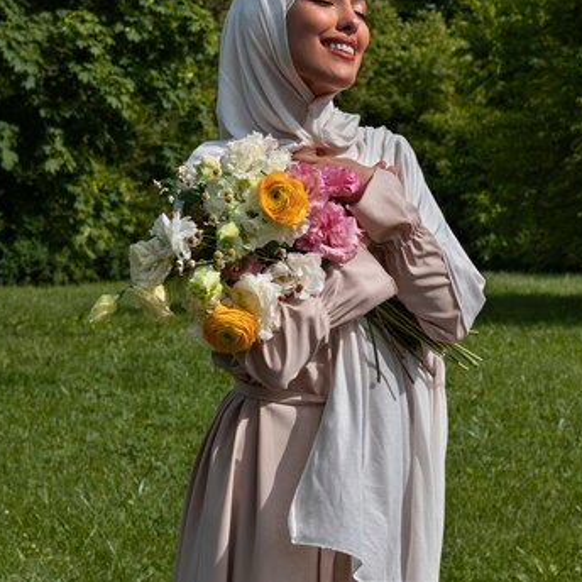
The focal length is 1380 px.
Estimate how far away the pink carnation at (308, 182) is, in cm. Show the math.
Edge pixels: (295, 162), (321, 200)
Physical span ≈ 10.0 cm
Apparent span = √((321 - 295)² + (200 - 162)²) = 46 px
Distance = focal length · physical span / apparent span = 1380 · 10.0 / 46 = 300.0 cm
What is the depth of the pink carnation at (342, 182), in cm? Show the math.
Edge pixels: (323, 181), (360, 181)
Physical span ≈ 8.2 cm
Apparent span = 360 - 323 = 37 px
Distance = focal length · physical span / apparent span = 1380 · 8.2 / 37 = 305.8 cm
